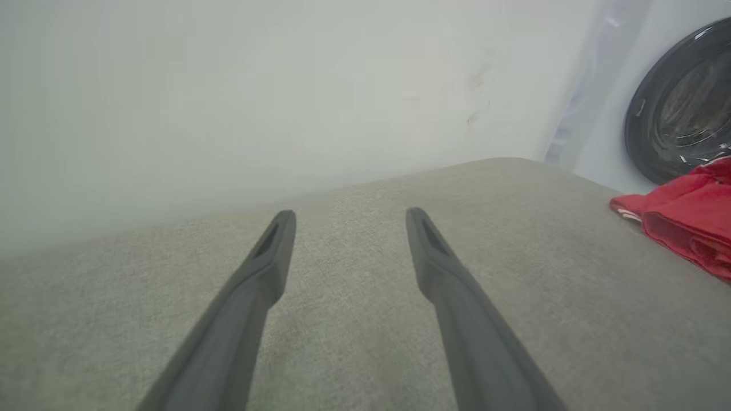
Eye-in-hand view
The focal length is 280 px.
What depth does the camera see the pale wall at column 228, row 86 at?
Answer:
38.1 centimeters
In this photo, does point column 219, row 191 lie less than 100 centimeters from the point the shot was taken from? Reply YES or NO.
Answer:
YES
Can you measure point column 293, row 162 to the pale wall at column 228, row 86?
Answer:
15.3 centimeters
